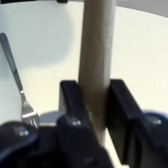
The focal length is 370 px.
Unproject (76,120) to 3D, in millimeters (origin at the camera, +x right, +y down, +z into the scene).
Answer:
(-3, 12, 129)

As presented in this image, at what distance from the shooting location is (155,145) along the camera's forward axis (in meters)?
0.12

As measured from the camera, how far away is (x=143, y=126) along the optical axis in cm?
13.0

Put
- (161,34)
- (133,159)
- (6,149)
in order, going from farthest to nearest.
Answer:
(161,34) → (133,159) → (6,149)

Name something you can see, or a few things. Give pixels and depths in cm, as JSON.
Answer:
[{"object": "fork", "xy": [15, 74], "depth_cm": 58.6}]

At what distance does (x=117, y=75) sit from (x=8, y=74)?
175mm

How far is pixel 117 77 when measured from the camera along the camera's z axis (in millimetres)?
611

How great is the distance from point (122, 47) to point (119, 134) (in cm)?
49.1

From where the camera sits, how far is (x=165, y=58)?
0.63 m

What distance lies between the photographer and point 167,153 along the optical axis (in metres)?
0.11

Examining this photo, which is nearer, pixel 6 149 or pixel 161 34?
pixel 6 149

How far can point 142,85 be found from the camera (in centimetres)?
61.2

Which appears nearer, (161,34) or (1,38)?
(1,38)

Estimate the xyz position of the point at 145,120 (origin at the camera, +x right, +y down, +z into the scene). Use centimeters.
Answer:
(2.0, 1.2, 13.3)

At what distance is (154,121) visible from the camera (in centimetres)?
13.3

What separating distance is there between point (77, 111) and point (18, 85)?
452mm

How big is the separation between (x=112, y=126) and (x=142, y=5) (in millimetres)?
1507

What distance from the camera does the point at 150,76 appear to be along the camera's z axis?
619 millimetres
